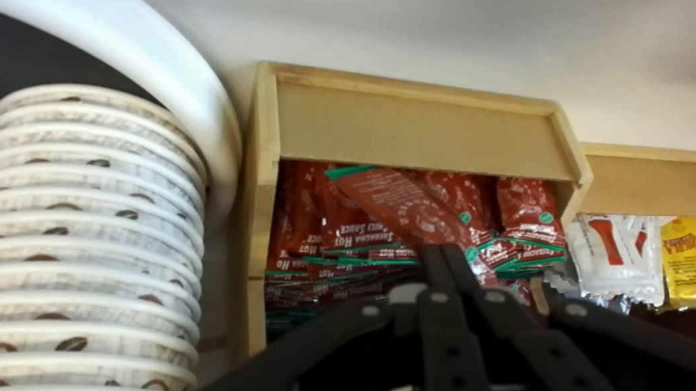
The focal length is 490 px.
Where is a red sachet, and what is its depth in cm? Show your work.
Location: (407, 210)
Opposite edges: (401, 238), (433, 197)
Apparent span = sqrt((433 - 401)^2 + (238 - 197)^2) = 52 px
True span: about 2.3 cm
Depth = focal length * true span / apparent span = 490 * 2.3 / 52 = 21.7 cm
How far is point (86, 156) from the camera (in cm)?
17.3
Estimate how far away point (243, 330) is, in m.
0.23
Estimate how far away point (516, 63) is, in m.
0.24
